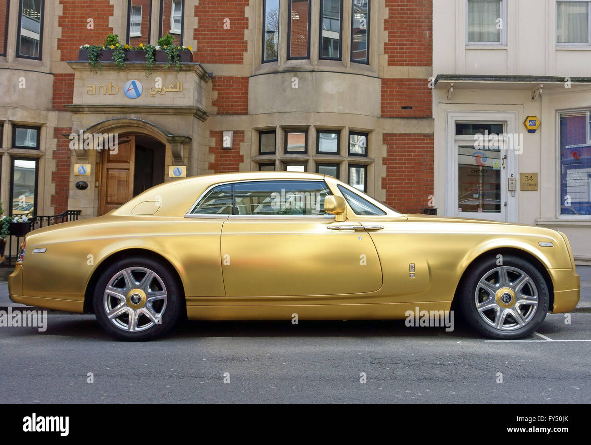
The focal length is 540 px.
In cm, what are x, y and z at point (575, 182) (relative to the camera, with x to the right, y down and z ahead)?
(615, -88, 1178)

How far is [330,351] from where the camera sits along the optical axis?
15.2ft

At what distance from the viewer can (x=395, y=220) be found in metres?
5.15

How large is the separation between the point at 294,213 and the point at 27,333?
120 inches

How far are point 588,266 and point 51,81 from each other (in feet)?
40.8

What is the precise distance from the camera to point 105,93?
1109 cm

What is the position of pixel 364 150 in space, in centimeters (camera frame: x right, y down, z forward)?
(156, -163, 1212)

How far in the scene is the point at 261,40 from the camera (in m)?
12.2

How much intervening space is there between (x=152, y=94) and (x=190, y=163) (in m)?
1.60

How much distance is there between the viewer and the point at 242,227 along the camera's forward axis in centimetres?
504

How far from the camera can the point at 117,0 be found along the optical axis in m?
12.2

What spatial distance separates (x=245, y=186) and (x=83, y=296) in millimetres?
1816

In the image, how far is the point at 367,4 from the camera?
12.2 meters

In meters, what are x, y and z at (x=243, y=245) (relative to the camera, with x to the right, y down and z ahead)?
(-0.47, 0.21, 4.94)

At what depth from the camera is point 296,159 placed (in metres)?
11.7

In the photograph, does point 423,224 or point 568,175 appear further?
point 568,175

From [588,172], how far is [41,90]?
1225 cm

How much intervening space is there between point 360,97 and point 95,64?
561 centimetres

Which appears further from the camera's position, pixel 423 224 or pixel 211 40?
pixel 211 40

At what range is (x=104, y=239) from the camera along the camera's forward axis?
4.97m

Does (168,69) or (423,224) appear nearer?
(423,224)
